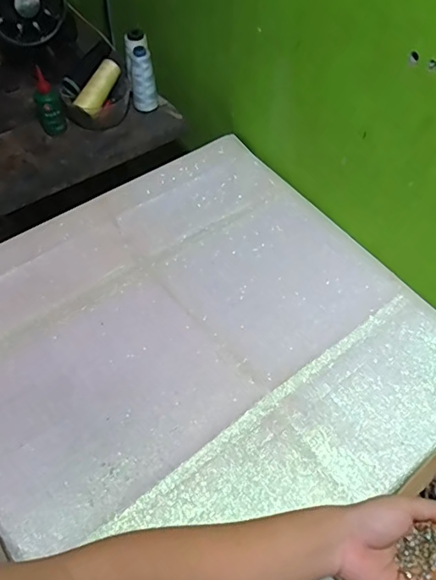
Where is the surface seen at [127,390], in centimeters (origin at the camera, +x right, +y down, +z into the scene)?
(-11.5, 12.7, 61.9)

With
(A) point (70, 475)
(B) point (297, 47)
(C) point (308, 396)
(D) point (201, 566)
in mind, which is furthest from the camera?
(B) point (297, 47)

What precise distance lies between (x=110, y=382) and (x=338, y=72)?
505 millimetres

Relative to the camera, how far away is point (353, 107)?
644 millimetres

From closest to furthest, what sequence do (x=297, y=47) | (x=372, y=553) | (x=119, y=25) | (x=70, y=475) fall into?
(x=372, y=553) < (x=70, y=475) < (x=297, y=47) < (x=119, y=25)

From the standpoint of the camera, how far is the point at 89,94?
0.899 m

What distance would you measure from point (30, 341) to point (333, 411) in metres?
0.409

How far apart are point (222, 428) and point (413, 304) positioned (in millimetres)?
329

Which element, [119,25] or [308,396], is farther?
[119,25]

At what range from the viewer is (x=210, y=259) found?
0.743m

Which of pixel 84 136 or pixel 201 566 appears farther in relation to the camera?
pixel 84 136

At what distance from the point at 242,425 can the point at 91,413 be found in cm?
18.7

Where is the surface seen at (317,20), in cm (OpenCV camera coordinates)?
(12.9, -34.7, 62.4)

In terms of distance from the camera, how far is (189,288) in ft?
2.341

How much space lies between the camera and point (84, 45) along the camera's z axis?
1009 millimetres

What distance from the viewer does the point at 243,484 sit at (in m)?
0.551

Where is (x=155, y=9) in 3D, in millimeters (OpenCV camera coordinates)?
(-125, -561, 975)

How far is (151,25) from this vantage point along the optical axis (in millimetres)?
1009

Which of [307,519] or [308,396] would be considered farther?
[308,396]

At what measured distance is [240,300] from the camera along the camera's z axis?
700 mm

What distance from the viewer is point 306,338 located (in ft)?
2.159

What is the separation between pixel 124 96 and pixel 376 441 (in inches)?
28.94

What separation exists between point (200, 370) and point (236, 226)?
0.853 feet
